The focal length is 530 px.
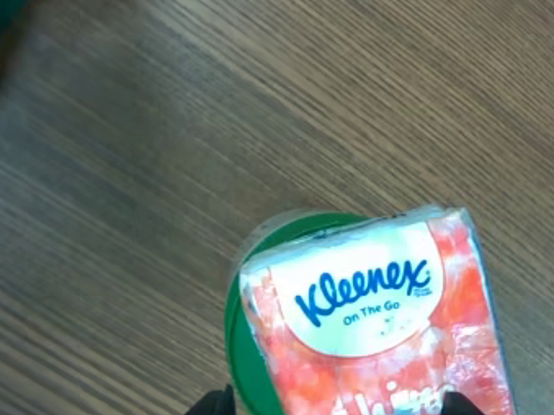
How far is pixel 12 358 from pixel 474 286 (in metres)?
0.19

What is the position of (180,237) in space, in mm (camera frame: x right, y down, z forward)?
(-39, 13, 223)

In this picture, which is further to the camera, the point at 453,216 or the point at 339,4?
the point at 339,4

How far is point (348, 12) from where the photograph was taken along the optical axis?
225 mm

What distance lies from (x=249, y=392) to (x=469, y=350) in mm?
61

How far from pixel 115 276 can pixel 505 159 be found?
17.7 cm

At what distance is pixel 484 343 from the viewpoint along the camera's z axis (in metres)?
0.12

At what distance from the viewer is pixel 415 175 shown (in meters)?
0.23

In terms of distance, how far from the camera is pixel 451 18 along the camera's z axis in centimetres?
22.9

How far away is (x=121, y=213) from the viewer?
0.22 meters

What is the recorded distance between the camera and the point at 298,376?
11.5cm

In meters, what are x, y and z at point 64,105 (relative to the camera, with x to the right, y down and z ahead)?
(-0.082, -0.040, 0.217)

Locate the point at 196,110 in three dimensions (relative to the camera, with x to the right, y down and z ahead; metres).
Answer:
(-0.032, -0.039, 0.221)

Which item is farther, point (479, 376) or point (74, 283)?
point (74, 283)

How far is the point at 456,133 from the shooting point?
0.756 feet

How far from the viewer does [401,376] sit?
0.12 metres

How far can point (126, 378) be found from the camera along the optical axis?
0.22 meters

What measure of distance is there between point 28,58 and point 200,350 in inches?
5.25

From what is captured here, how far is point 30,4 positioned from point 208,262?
0.12 m

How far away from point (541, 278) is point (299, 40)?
0.15 m
